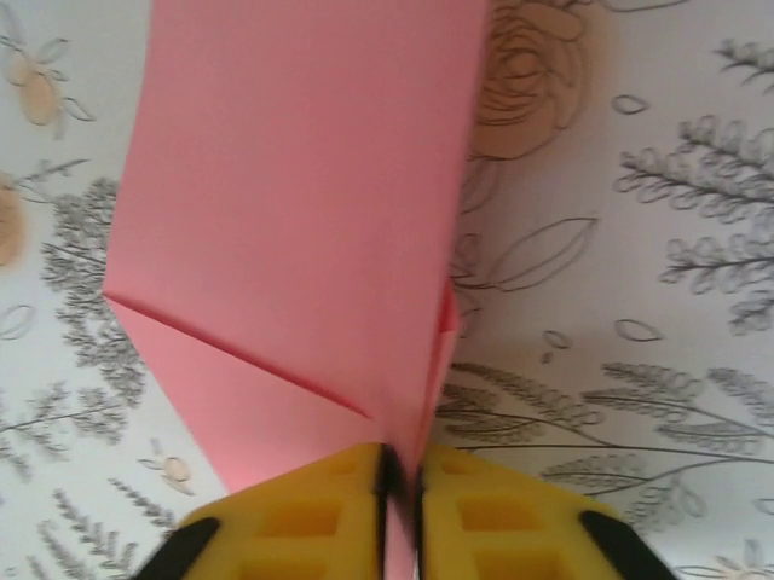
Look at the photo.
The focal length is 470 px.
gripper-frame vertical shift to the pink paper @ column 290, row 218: 42 mm up
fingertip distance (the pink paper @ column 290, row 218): 55 mm
